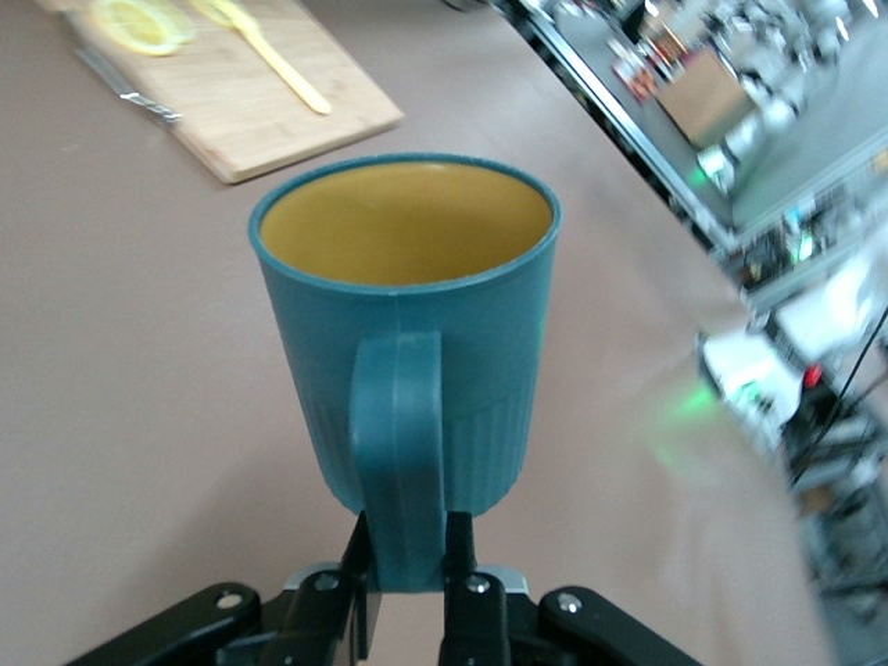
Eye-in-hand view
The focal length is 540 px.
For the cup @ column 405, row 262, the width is 6.6 cm.
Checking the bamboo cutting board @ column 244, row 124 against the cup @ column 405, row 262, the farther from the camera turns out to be the bamboo cutting board.
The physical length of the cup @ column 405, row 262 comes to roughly 11.1 cm.
